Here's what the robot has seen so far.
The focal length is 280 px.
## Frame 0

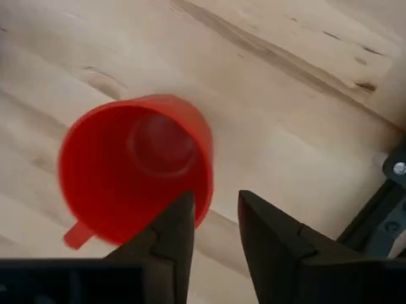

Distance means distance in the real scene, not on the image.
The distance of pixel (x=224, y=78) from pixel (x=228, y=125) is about 37 millimetres.
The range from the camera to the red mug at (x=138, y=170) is 234 millimetres.
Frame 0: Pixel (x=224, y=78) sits 217 millimetres from the camera.
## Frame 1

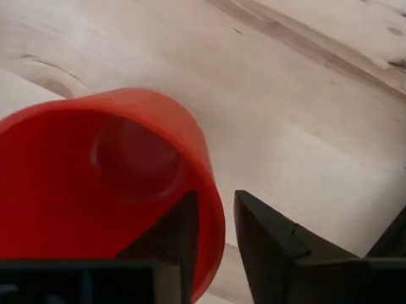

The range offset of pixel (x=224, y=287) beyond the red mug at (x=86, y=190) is 54 millimetres.
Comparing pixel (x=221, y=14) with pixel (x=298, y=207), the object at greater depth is pixel (x=298, y=207).
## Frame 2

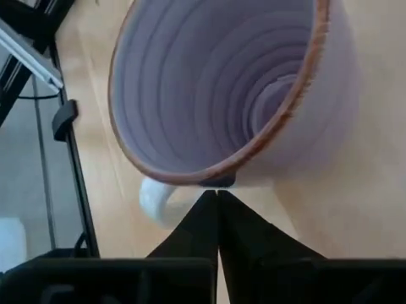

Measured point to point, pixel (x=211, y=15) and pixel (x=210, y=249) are 112 millimetres apart.
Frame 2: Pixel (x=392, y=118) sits 139 millimetres from the camera.
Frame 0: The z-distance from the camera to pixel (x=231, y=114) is 224 millimetres.
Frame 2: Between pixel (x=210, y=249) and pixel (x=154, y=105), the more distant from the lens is pixel (x=154, y=105).
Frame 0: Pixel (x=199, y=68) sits 216 millimetres from the camera.
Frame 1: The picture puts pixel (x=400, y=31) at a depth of 160 millimetres.
